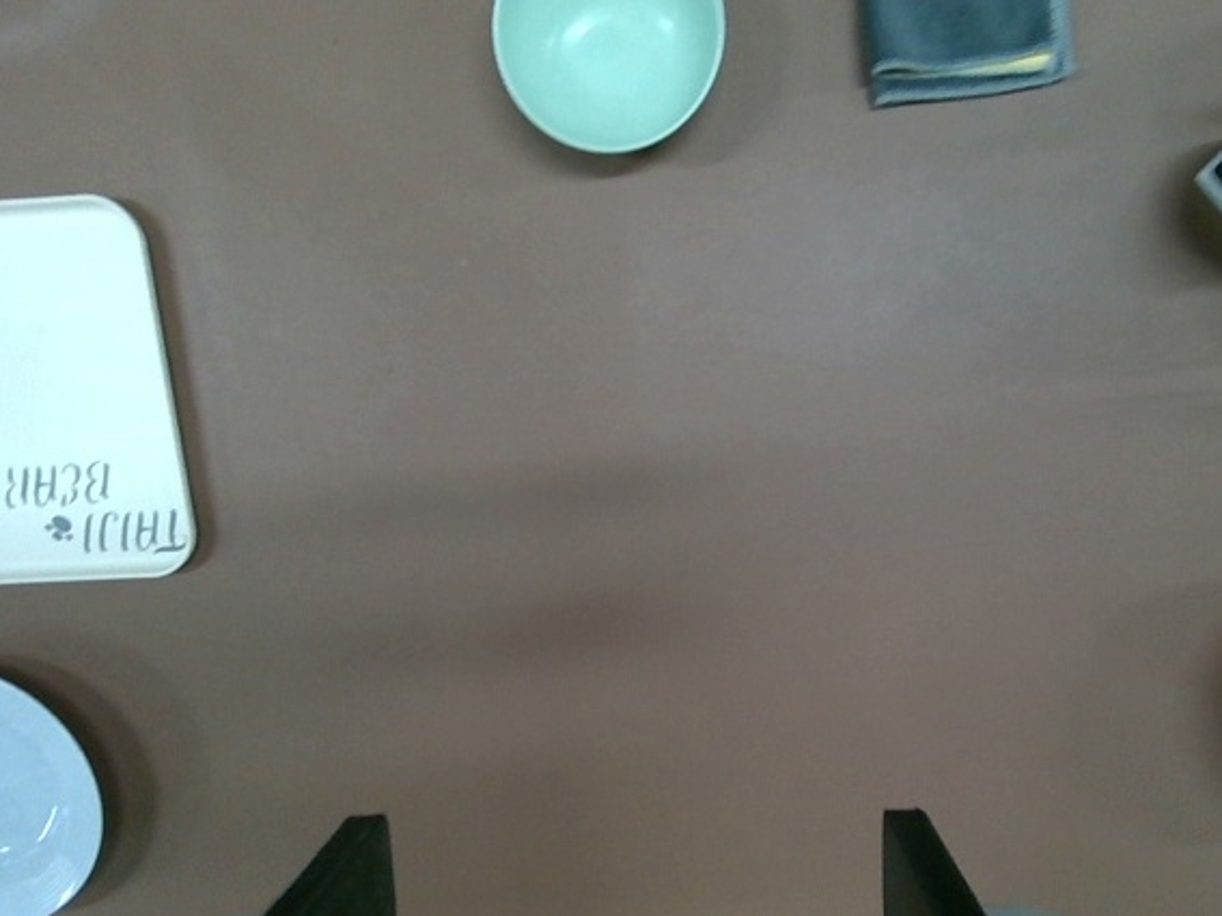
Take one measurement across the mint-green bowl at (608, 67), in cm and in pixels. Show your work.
Physical size: about 13.0 cm
Opposite edges: (501, 77), (716, 77)
Size in pixels = 716 - 501 = 215 px
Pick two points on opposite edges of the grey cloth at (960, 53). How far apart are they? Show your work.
Physical size: about 12.5 cm
Opposite edges: (865, 53), (1070, 53)
Size in pixels = 1070 - 865 = 205 px
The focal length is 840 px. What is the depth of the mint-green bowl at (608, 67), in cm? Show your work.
Distance from the camera = focal length * physical size / size in pixels = 840 * 13.0 / 215 = 50.8 cm
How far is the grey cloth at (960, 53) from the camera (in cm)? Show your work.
Distance from the camera = focal length * physical size / size in pixels = 840 * 12.5 / 205 = 51.2 cm
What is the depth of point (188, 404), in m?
0.59
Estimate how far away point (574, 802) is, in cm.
63.3
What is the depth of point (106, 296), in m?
0.58
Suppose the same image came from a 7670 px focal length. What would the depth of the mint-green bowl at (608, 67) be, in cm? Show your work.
Distance from the camera = focal length * physical size / size in pixels = 7670 * 13.0 / 215 = 463.8 cm
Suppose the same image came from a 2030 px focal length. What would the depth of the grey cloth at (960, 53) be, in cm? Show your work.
Distance from the camera = focal length * physical size / size in pixels = 2030 * 12.5 / 205 = 123.8 cm
